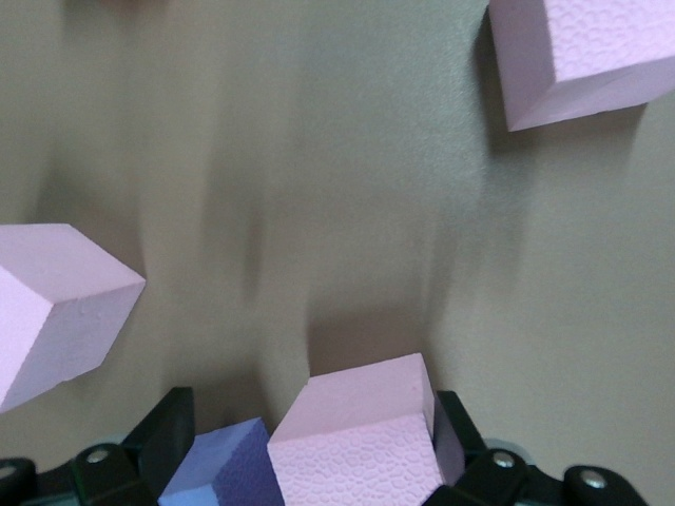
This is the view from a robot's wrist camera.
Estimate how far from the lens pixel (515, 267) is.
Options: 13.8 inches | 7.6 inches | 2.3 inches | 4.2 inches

7.6 inches

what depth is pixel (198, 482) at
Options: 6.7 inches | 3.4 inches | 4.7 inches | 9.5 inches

6.7 inches

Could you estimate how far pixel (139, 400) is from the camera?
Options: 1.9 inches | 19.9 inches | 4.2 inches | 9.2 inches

9.2 inches

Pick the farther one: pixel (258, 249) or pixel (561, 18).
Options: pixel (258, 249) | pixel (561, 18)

pixel (258, 249)

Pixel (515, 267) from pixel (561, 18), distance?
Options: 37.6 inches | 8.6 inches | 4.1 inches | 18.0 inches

4.1 inches

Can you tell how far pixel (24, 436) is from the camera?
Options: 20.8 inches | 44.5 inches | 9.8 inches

9.8 inches

